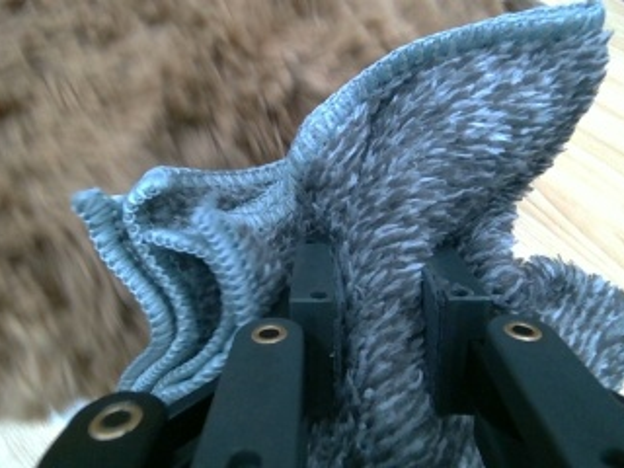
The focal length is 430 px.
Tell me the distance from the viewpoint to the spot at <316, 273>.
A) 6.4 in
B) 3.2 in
B) 3.2 in
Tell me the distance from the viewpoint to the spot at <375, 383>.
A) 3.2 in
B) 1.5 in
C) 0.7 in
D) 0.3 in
A) 3.2 in
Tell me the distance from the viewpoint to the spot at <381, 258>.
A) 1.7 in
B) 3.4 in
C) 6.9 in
B) 3.4 in
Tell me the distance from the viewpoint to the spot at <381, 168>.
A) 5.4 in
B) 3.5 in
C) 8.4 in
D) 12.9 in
B) 3.5 in
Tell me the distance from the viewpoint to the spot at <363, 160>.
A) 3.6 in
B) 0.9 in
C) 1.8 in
A) 3.6 in
